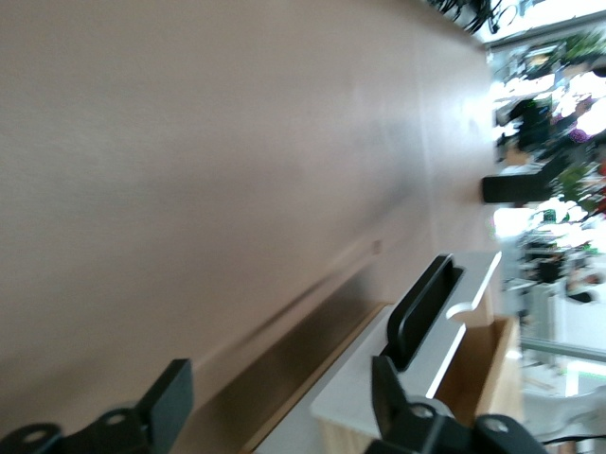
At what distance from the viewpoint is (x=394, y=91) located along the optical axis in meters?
0.681

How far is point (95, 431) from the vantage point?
0.104 m

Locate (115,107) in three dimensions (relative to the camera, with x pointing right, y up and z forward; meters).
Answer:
(-0.144, 0.094, 0.275)

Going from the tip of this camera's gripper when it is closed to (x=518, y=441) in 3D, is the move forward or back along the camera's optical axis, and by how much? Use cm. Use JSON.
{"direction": "back", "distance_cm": 7.1}

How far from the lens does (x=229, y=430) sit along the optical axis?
0.365 m

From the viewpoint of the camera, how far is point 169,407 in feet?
0.427

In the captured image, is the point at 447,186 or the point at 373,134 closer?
the point at 373,134

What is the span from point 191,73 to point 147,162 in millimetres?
97

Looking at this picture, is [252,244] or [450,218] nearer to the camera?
[252,244]

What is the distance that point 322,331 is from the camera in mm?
495

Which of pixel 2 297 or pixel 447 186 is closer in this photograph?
pixel 2 297

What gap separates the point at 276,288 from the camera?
1.384 ft

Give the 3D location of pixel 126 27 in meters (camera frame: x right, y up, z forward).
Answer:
(-0.140, 0.158, 0.282)

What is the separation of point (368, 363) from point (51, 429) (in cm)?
26.5

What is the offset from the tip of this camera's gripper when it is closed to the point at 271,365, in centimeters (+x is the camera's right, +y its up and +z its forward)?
(-2.9, -9.0, 25.0)

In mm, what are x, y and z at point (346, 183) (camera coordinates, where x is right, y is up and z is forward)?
(59, 70, 545)

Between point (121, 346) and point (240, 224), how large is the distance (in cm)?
15.5

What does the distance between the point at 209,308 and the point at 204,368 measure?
0.055 m

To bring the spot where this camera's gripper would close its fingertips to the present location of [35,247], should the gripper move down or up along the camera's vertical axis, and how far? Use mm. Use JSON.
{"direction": "up", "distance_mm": 52}

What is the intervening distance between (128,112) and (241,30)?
166mm

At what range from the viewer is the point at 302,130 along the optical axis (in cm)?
46.0

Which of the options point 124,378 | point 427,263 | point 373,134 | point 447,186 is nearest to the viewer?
point 124,378

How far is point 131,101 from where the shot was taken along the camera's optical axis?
11.22 inches

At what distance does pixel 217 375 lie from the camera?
35.3 centimetres

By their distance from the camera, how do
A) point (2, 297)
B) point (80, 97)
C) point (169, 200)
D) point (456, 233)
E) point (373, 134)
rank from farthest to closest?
point (456, 233), point (373, 134), point (169, 200), point (80, 97), point (2, 297)

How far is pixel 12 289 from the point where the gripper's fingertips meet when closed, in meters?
0.184

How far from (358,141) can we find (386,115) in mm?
123
